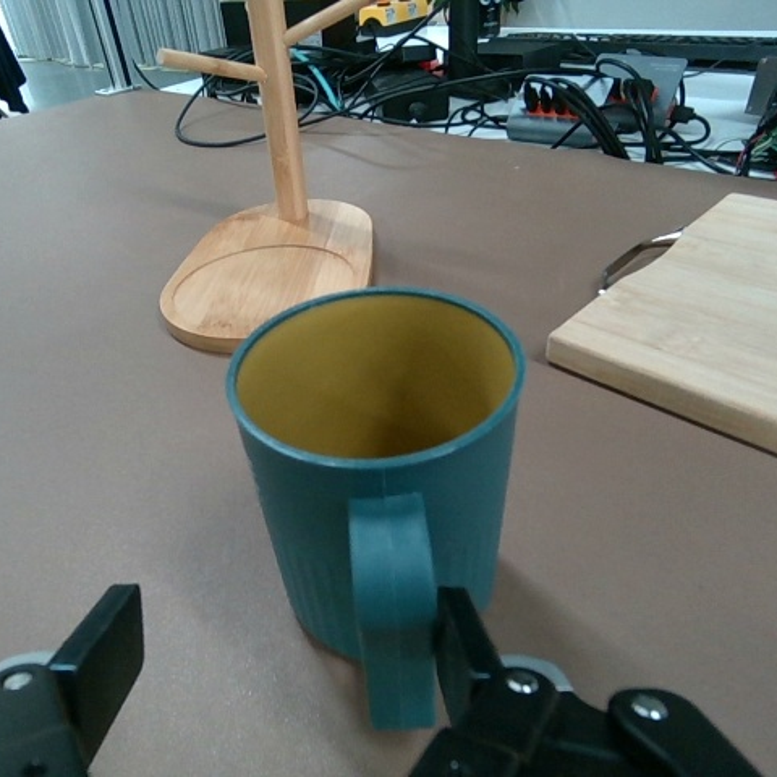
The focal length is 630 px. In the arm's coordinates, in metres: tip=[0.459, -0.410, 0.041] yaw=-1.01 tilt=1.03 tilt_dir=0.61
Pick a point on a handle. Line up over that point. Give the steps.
Handle: pixel (395, 609)
Spot straight below the gripper: (310, 723)
Offset right in the picture ~ 0.028 m
Offset up in the picture ~ -0.013 m (measured parallel to the ground, though from here the point appears above the landing spot)
Picture right, in the arm's axes = (cos(yaw), sin(yaw)) = (cos(-1.01), sin(-1.01)) = (0.532, -0.847)
Picture up, in the arm's axes = (-sin(yaw), cos(yaw)) = (0.847, 0.532)
Move = offset right * picture right + offset up * picture up = 0.028 * (0.532, -0.847) + (-0.013) * (0.847, 0.532) = (0.004, -0.031) m
Target = tip + move = (0.459, -0.410) + (0.004, -0.031) = (0.463, -0.441) m
Length of the move = sqrt(0.004**2 + (-0.031)**2) = 0.031 m
Lined up before the move (within 0.02 m)? 0.031 >= 0.02, so no
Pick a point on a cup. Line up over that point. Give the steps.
Cup: pixel (374, 436)
Spot straight below the gripper: (310, 723)
Offset right in the picture ~ 0.028 m
Offset up in the picture ~ 0.088 m
Picture right, in the arm's axes = (cos(yaw), sin(yaw)) = (cos(-1.01), sin(-1.01)) = (0.532, -0.847)
Picture up, in the arm's axes = (-sin(yaw), cos(yaw)) = (0.847, 0.532)
Move = offset right * picture right + offset up * picture up = 0.028 * (0.532, -0.847) + 0.088 * (0.847, 0.532) = (0.089, 0.023) m
Target = tip + move = (0.459, -0.410) + (0.089, 0.023) = (0.548, -0.387) m
Length of the move = sqrt(0.089**2 + 0.023**2) = 0.092 m
Lined up before the move (within 0.02 m)? 0.092 >= 0.02, so no
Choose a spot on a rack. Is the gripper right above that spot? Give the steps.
Rack: pixel (282, 128)
Spot straight below the gripper: (310, 723)
Offset right in the picture ~ -0.016 m
Offset up in the picture ~ 0.384 m
Picture right, in the arm's axes = (cos(yaw), sin(yaw)) = (cos(-1.01), sin(-1.01)) = (0.532, -0.847)
Picture up, in the arm's axes = (-sin(yaw), cos(yaw)) = (0.847, 0.532)
Move = offset right * picture right + offset up * picture up = -0.016 * (0.532, -0.847) + 0.384 * (0.847, 0.532) = (0.317, 0.218) m
Target = tip + move = (0.459, -0.410) + (0.317, 0.218) = (0.776, -0.192) m
Length of the move = sqrt(0.317**2 + 0.218**2) = 0.385 m
Lined up (within 0.02 m)? 0.385 >= 0.02, so no
